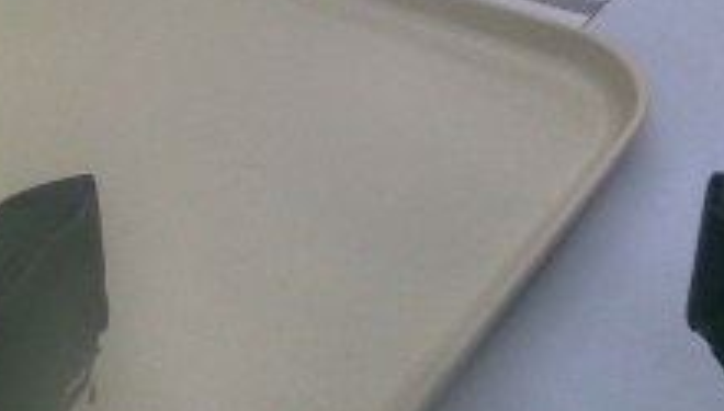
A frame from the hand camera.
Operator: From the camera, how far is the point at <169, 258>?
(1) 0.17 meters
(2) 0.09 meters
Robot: 1
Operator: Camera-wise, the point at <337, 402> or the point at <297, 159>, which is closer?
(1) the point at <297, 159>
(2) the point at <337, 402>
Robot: 2
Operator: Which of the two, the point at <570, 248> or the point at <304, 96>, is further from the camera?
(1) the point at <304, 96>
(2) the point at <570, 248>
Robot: 1
